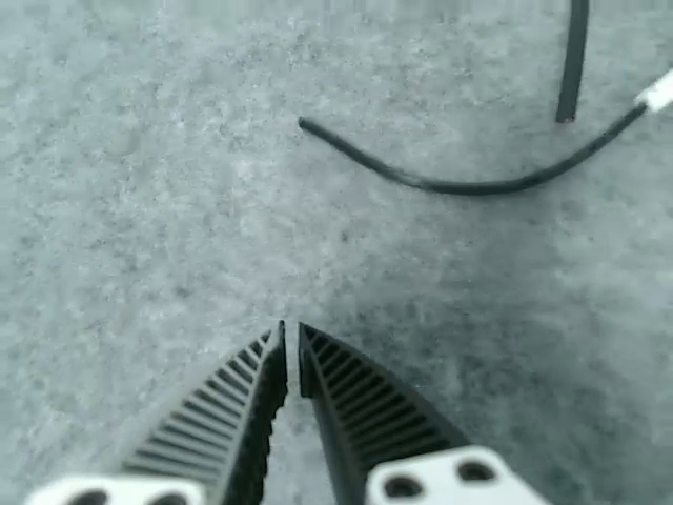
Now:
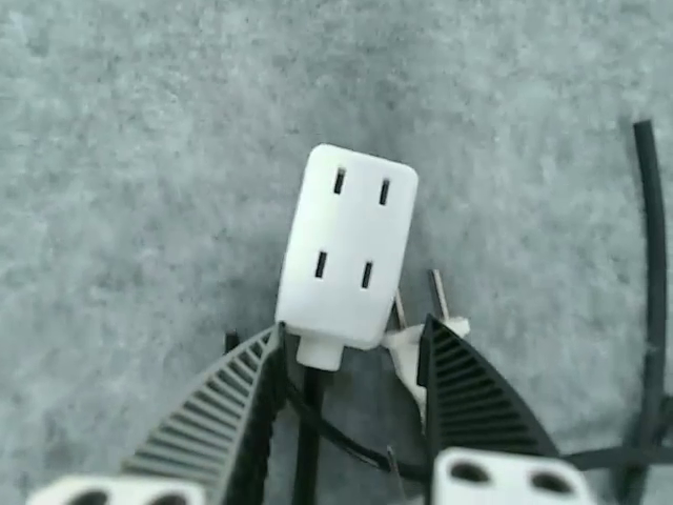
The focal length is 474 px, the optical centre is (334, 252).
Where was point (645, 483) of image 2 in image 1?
out of view
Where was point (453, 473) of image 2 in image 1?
on the gripper
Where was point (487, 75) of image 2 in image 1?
out of view
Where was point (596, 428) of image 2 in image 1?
out of view
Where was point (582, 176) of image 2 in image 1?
out of view
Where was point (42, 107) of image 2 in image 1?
out of view
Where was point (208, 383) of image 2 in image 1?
on the gripper
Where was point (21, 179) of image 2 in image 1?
out of view
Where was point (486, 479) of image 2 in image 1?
on the gripper
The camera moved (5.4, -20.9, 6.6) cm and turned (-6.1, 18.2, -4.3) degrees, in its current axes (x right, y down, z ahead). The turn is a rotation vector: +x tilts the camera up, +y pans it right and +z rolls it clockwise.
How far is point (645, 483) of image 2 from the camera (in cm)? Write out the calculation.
Same point in image 1: out of view, so can't triangulate
Estimated depth ~ 14.5 cm
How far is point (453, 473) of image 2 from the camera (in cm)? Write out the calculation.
Same point in image 1: it moves with the camera, so can't triangulate
Estimated depth ~ 7.4 cm
